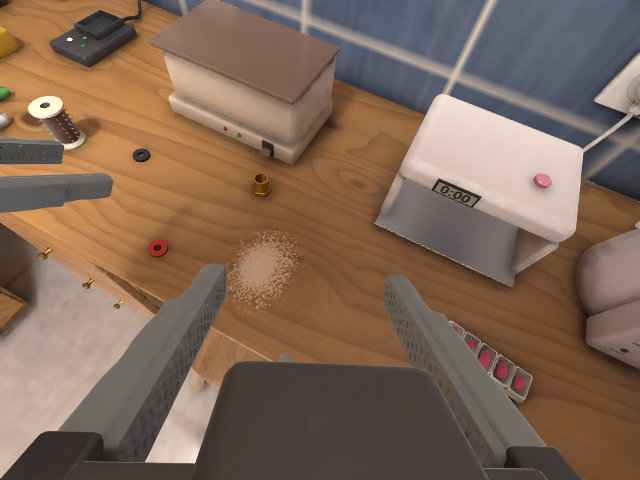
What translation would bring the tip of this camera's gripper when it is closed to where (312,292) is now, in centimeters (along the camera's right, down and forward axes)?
(-0.2, 4.2, 23.3)

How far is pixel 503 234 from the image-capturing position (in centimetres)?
46.4

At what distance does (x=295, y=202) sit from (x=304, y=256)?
0.086m

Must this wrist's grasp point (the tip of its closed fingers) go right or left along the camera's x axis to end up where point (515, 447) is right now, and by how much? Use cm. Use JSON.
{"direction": "right", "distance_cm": 5.1}

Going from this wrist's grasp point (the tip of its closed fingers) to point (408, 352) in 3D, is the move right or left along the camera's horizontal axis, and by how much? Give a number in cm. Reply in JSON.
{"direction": "right", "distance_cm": 4.2}

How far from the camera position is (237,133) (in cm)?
49.2

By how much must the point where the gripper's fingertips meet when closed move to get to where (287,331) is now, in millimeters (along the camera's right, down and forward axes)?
(-31, 83, 208)

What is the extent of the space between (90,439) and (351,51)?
621mm

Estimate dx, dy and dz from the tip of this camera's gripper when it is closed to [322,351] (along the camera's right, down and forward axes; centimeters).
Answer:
(1.0, 10.4, 20.1)

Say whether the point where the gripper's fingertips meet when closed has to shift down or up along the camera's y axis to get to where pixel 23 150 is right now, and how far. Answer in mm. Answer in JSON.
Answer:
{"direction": "up", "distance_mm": 90}

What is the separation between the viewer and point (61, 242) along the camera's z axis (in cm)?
40.5

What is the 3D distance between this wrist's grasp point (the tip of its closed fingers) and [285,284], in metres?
0.240

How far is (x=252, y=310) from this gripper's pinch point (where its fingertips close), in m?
0.235

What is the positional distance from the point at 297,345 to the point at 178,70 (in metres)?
0.409

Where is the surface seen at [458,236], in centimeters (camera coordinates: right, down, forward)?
(19.4, -0.5, 45.4)

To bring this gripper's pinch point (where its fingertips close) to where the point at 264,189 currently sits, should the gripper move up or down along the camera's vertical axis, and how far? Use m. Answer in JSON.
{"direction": "up", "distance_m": 0.093}

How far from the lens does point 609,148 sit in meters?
0.493

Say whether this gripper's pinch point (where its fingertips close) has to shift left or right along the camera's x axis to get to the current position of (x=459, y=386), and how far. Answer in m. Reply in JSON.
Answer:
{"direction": "right", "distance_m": 0.047}

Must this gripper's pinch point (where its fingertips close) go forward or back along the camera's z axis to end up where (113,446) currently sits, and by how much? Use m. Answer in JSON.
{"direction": "back", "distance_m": 0.100}

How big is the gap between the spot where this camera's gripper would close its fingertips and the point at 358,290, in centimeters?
25.0
